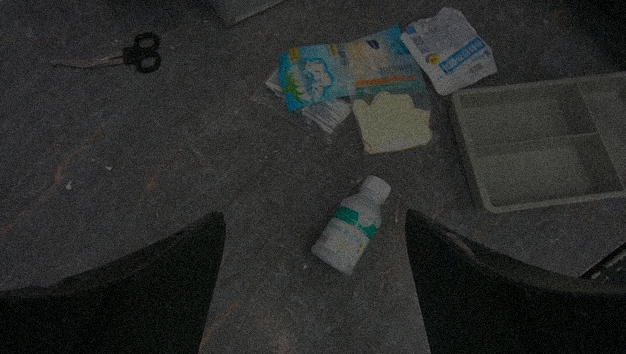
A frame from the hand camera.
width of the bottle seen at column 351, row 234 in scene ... 44mm.
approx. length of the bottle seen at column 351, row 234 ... 101mm.
